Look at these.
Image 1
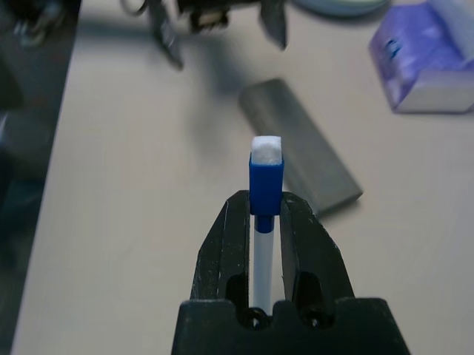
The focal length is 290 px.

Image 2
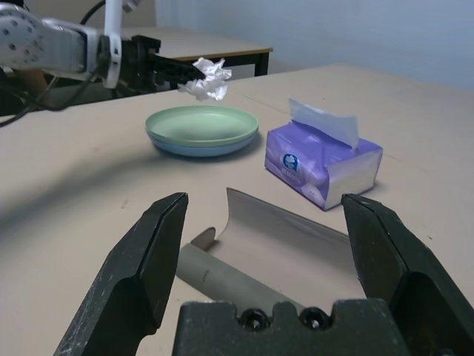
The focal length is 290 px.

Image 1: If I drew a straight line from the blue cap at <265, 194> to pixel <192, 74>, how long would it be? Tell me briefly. Estimated: 26.9 cm.
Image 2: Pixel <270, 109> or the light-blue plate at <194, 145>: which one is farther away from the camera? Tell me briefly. Looks like pixel <270, 109>.
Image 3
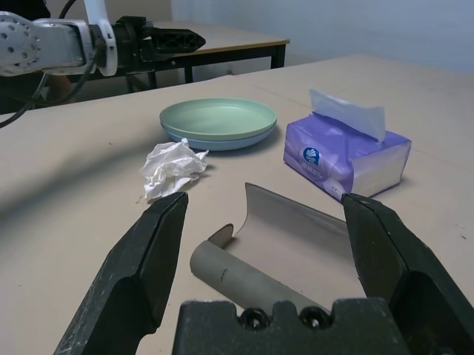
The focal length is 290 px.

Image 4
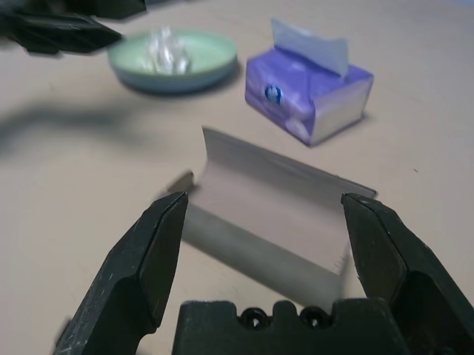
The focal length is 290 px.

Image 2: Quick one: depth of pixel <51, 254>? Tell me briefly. Roughly 27.0 cm from the viewpoint.
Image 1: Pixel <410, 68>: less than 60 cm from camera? Yes.
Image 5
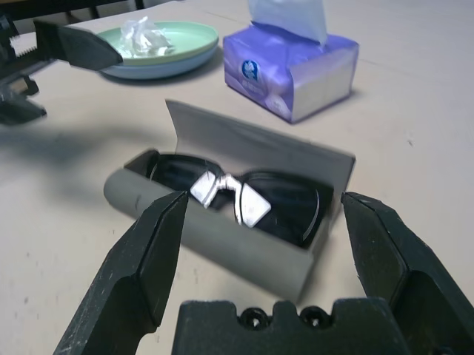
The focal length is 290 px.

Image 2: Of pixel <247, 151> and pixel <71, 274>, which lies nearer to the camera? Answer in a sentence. Pixel <71, 274> is closest.
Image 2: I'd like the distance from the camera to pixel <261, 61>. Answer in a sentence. It's roughly 153.8 cm from the lens.
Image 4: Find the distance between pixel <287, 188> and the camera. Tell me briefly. 25.2 cm.
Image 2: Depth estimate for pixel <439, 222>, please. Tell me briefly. Maybe 33.6 cm.
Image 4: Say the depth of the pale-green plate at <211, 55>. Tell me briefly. About 46.3 cm.
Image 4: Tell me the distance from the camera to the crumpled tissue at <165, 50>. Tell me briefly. Somewhere near 39.7 cm.
